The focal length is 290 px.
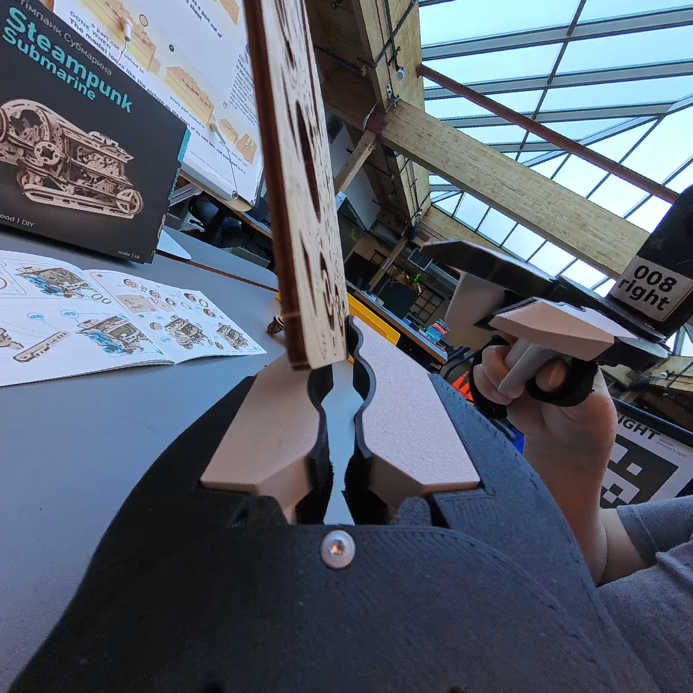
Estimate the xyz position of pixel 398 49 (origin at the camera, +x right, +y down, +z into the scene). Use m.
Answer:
(0.673, -3.855, 3.780)

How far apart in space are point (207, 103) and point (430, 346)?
5.216 feet

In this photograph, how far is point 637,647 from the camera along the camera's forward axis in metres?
0.21

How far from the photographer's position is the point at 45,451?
0.14 metres

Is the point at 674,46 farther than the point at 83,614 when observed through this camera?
Yes

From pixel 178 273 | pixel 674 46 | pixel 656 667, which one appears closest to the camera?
pixel 656 667

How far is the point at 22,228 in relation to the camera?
0.26 metres

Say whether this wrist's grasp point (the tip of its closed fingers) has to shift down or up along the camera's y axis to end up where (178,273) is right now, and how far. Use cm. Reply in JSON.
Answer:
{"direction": "up", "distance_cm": 9.7}

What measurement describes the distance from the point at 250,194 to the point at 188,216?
393.6cm

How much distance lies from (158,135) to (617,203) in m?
6.69

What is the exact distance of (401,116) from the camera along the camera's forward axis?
448.1 cm

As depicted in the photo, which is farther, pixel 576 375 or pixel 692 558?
pixel 692 558

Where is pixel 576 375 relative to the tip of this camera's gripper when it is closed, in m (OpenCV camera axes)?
(0.127, 0.030, 0.007)

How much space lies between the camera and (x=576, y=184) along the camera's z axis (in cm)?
494.3

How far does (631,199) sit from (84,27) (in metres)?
6.69

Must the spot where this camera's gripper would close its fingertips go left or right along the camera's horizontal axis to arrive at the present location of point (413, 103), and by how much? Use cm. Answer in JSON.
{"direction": "right", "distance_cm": 110.8}

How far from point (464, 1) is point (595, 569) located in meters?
5.83

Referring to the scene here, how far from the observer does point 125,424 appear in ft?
0.59

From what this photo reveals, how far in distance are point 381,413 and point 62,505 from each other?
15.2 centimetres

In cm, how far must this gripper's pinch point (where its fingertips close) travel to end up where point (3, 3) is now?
33.7

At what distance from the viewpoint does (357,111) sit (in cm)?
464.8

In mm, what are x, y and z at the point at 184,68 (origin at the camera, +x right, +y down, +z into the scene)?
(-206, -352, 368)

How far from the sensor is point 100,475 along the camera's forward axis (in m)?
0.15

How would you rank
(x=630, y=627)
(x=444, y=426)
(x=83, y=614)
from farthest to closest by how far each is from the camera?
(x=630, y=627) > (x=444, y=426) > (x=83, y=614)

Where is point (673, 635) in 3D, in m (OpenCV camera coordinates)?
(0.233, 0.206, 0.207)

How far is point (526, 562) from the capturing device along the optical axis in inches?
2.03

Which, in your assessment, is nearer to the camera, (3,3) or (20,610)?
(20,610)
